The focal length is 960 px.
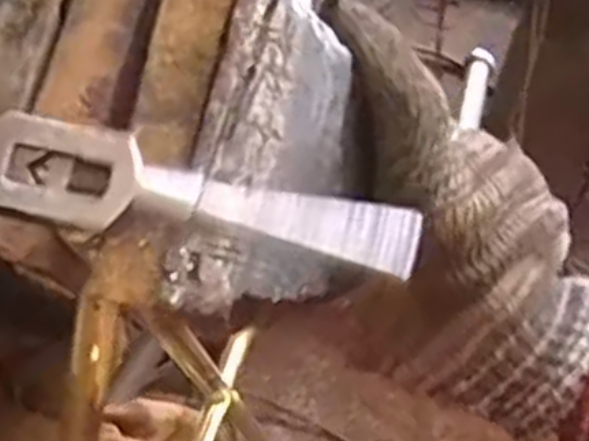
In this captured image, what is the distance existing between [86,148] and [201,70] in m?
0.068

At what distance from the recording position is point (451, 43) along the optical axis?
1405mm

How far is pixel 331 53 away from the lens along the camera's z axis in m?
0.334

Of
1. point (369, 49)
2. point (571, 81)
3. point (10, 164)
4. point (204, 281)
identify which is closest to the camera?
point (10, 164)

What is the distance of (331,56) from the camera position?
333mm

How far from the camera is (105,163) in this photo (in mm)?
270

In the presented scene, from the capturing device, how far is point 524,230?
1.169 feet

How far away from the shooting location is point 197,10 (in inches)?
13.00

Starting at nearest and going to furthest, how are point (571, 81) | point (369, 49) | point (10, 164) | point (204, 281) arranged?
point (10, 164) < point (204, 281) < point (369, 49) < point (571, 81)

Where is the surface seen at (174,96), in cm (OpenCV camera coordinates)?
(-4.1, -4.2, 32.4)

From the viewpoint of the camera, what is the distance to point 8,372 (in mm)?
467

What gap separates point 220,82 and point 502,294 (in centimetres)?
12.7

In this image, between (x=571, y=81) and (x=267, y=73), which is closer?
(x=267, y=73)

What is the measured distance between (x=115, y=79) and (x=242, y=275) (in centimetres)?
8.1

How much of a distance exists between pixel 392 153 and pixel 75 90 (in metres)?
0.111

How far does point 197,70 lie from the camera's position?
0.326m

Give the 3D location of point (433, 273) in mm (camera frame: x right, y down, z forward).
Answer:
(50, 19, 344)

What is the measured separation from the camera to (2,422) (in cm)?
45.4

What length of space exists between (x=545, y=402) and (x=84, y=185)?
19.0cm

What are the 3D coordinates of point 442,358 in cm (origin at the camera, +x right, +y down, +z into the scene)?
(5.4, 5.1, 35.2)

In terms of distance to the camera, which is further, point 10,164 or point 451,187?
point 451,187

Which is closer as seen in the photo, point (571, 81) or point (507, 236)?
point (507, 236)
